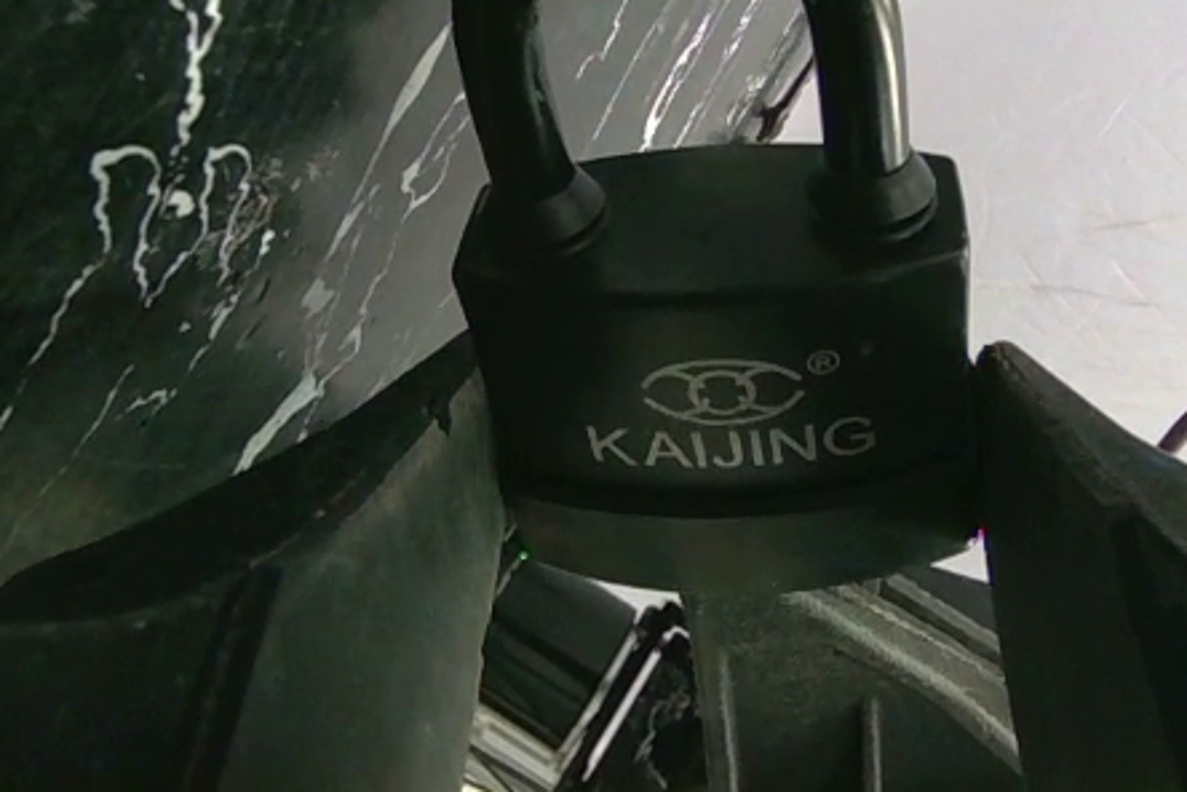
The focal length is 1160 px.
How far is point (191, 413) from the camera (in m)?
0.11
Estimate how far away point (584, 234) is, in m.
0.12
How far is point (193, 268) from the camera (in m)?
0.10
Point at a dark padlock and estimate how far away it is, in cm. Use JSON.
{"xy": [712, 295], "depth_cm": 11.5}
